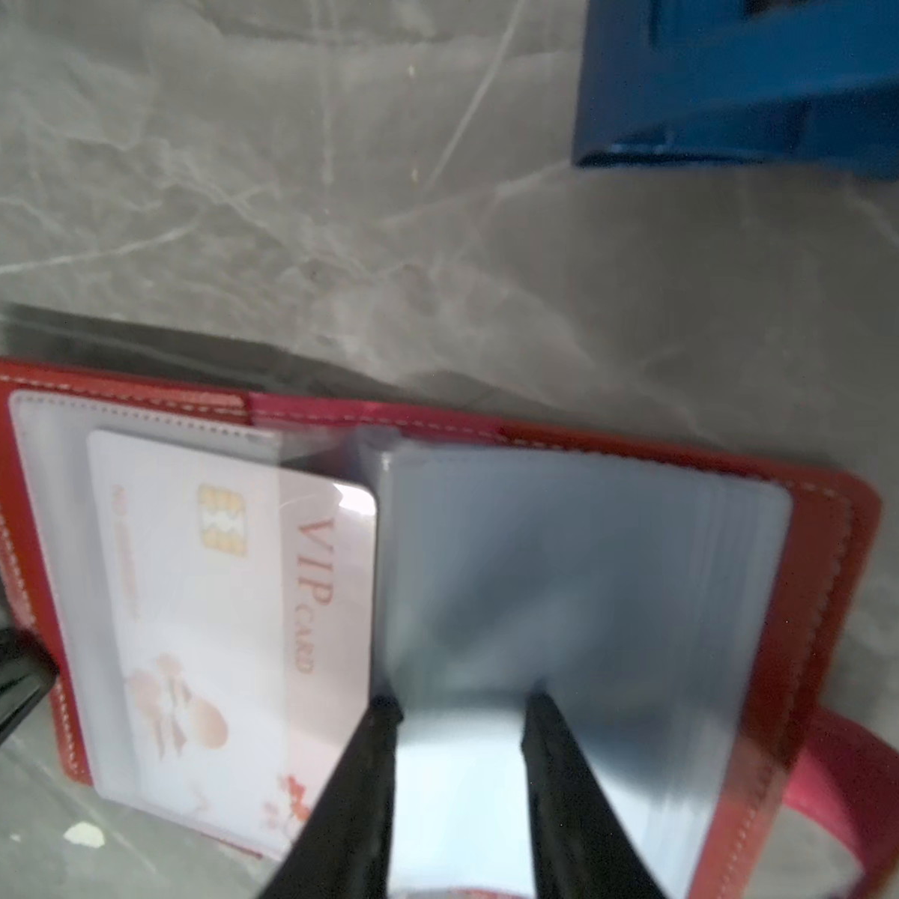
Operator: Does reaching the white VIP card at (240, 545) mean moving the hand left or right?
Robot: left
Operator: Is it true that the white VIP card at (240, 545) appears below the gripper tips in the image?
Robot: no
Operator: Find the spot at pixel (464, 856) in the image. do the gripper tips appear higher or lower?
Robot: higher
